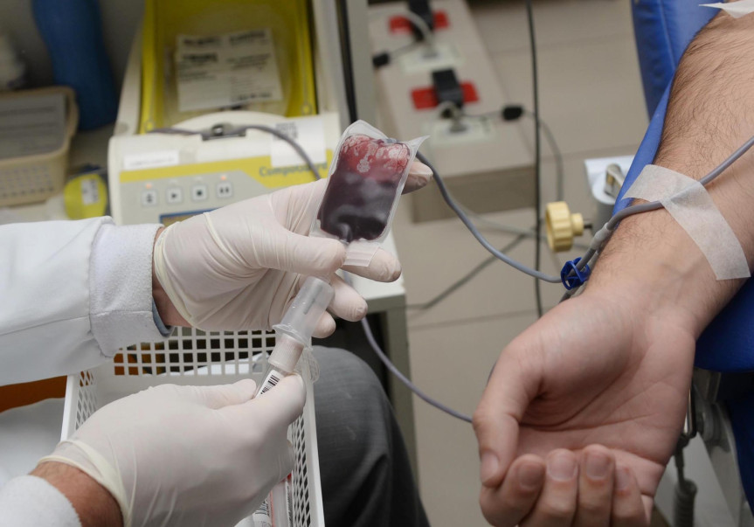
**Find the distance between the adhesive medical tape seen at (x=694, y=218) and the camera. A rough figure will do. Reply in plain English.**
The adhesive medical tape seen at (x=694, y=218) has a depth from the camera of 73 cm.

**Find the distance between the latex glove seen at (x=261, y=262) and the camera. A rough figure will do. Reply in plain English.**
The latex glove seen at (x=261, y=262) has a depth from the camera of 74 cm.

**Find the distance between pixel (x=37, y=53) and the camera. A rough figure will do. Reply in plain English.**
Pixel (x=37, y=53) has a depth from the camera of 107 cm.

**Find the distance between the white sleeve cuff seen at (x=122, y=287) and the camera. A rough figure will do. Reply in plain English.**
The white sleeve cuff seen at (x=122, y=287) has a depth from the camera of 76 cm.

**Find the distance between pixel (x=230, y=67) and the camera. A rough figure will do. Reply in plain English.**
Pixel (x=230, y=67) has a depth from the camera of 103 cm.

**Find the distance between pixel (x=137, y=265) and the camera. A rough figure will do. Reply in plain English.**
Pixel (x=137, y=265) has a depth from the camera of 76 cm.

